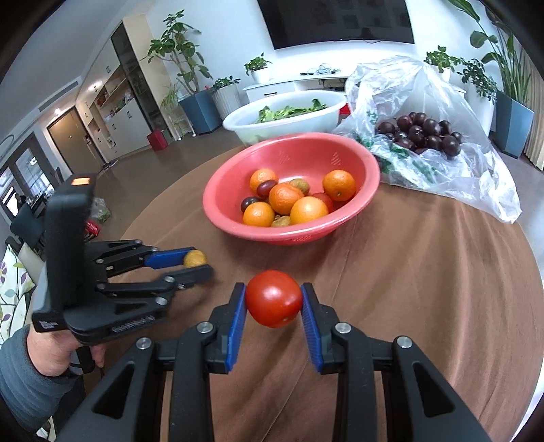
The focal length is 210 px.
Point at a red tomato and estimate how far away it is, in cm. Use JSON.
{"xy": [272, 293], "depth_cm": 10.5}
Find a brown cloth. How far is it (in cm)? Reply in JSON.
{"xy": [427, 267], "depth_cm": 15.7}
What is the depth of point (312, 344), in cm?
8.2
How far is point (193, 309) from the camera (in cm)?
19.7
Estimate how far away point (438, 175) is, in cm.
17.7
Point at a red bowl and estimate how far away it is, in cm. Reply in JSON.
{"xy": [308, 157], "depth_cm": 27.9}
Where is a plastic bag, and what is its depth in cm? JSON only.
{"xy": [101, 212], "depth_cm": 149.0}
